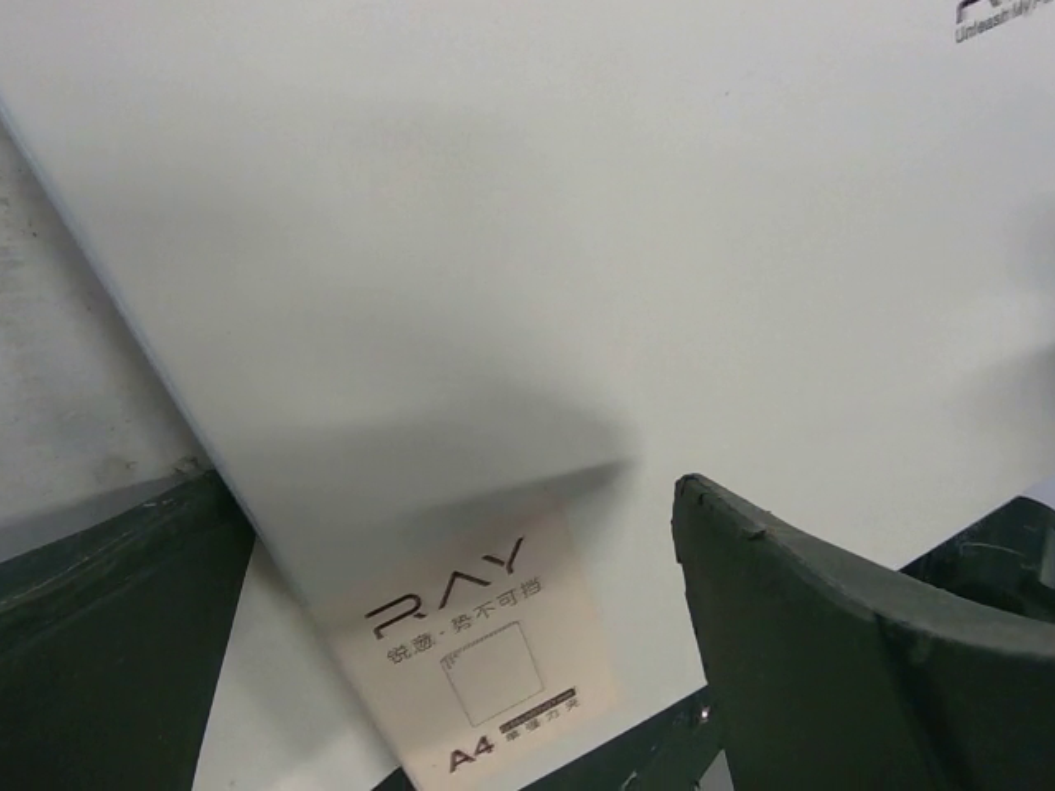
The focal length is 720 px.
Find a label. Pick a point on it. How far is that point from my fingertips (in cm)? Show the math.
Where the fingertips would meet: at (459, 485), depth ≈ 14.9 cm
Label: at (465, 638), depth ≈ 17.6 cm
Forward = object depth - fingertip depth = 17.6 - 14.9 = 2.7 cm
Right of the fingertips ≈ 0.1 cm
Down from the fingertips ≈ 4.1 cm
Total distance = √(forward² + right² + down²) = √(2.7² + 0.1² + 4.1²) = 4.9 cm
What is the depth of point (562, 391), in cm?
15.9
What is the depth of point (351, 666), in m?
0.165
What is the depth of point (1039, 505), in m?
0.414
